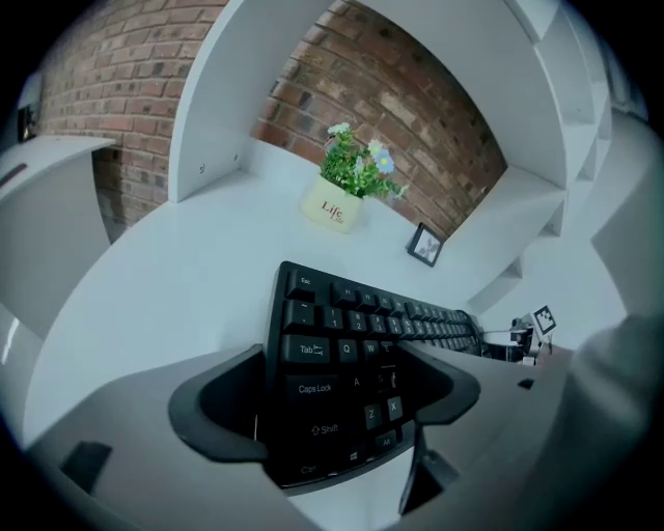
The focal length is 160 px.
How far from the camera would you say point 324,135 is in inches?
13.40

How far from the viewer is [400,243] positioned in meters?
0.491

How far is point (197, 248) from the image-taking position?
0.424 ft

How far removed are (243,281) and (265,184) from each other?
264 millimetres

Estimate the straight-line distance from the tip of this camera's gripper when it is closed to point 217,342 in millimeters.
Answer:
92

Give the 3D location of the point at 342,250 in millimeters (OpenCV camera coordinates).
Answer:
(20, -26, 276)

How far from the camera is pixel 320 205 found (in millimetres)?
265

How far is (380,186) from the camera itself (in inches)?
10.20

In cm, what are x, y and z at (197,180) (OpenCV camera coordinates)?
(-19.4, -12.2, 16.9)

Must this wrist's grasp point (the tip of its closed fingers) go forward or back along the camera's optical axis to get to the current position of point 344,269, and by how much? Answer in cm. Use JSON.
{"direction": "forward", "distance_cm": 13.4}

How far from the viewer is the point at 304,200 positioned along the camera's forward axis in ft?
0.927

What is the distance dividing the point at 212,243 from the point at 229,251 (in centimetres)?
2.2

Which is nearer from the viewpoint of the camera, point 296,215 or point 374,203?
point 296,215

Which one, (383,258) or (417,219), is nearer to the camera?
(383,258)

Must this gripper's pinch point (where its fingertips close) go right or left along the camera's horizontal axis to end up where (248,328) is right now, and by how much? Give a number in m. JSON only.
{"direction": "left", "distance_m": 0.075}

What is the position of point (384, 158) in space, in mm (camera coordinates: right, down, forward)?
(76, -154, 194)

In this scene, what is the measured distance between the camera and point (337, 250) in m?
0.267

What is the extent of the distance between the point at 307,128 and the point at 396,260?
16.43 inches

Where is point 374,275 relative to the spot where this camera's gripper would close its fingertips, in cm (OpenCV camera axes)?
(6.8, -3.4, 16.7)

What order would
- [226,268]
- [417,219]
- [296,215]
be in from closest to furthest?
[226,268]
[296,215]
[417,219]

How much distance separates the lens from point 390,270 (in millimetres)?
329

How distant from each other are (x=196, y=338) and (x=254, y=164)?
1.218 ft

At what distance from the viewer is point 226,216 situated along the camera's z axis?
18.2 cm

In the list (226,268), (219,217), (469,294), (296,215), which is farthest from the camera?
(469,294)

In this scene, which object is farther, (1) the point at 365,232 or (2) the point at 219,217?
(1) the point at 365,232

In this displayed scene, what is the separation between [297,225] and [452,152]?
557mm

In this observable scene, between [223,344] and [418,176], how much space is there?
23.65 inches
